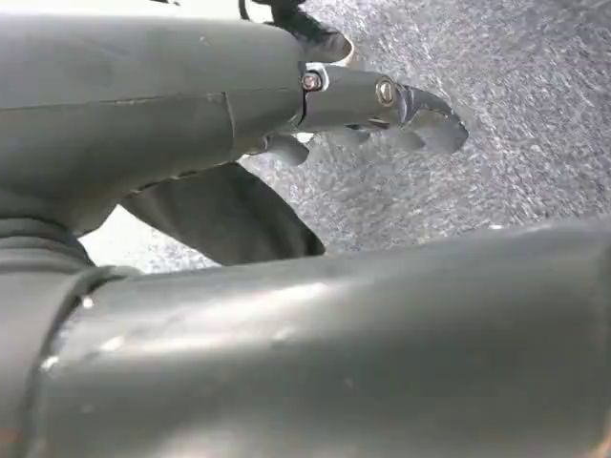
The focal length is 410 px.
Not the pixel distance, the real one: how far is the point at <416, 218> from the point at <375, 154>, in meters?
My estimate is 0.07 meters.
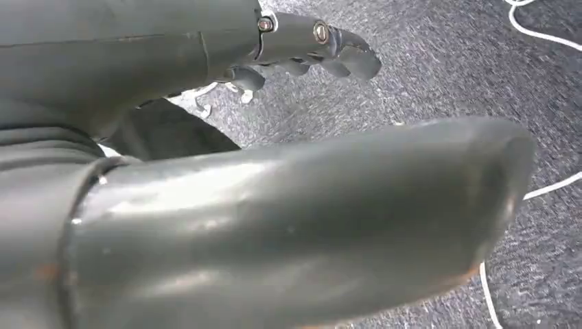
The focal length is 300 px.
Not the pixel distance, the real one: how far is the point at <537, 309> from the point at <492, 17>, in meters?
My estimate is 0.27 meters.
